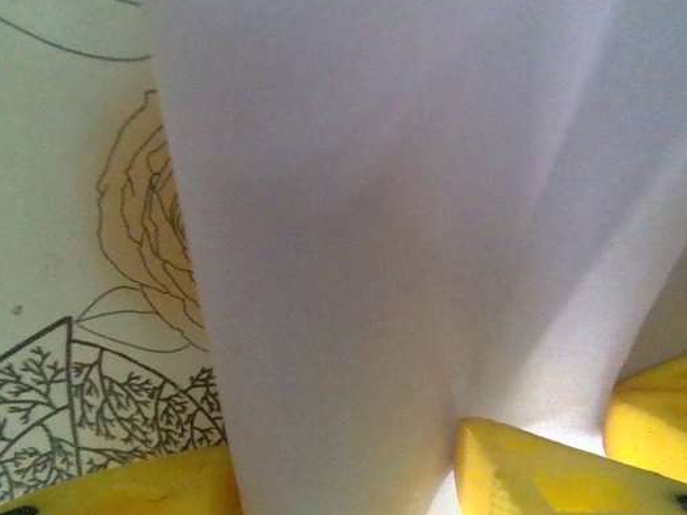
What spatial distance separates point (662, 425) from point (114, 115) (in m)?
0.097

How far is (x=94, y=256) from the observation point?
7.0 cm

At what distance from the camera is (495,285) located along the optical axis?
0.273ft

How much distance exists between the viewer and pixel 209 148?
6.6 cm

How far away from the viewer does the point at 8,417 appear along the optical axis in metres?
0.075

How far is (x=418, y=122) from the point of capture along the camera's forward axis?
71mm

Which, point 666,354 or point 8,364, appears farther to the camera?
point 666,354

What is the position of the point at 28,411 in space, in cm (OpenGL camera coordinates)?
(-4.7, -2.3, -7.5)

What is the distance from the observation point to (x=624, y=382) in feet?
0.319

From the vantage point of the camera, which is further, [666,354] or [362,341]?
[666,354]

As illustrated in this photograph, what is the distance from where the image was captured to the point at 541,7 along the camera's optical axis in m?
0.069

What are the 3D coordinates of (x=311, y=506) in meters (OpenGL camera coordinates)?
(-0.005, -0.042, -0.085)

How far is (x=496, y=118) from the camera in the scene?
0.074m

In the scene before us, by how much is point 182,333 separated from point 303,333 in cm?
1.8

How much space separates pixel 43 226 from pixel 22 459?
3.8 cm

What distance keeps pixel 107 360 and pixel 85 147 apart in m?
0.031

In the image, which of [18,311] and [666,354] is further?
[666,354]

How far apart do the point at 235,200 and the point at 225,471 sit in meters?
0.041

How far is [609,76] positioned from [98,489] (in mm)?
95

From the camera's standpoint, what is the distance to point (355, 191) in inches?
2.81

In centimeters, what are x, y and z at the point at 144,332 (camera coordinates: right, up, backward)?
(-3.0, -1.1, -7.5)
